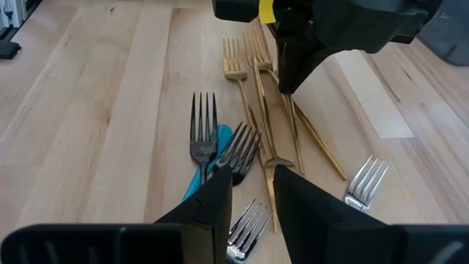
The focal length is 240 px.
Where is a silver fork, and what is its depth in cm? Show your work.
Location: (367, 180)
Edges: (354, 177), (377, 188)
Size in the image = √((377 - 354)² + (188 - 177)²) = 25 px
True size ≈ 2.2 cm
Distance from the camera = focal length × true size / size in the image = 240 × 2.2 / 25 = 21.1 cm
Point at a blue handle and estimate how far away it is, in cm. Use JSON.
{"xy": [225, 132], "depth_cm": 23.3}
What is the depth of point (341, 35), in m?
0.151
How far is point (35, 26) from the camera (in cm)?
31.9
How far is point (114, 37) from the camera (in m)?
0.318
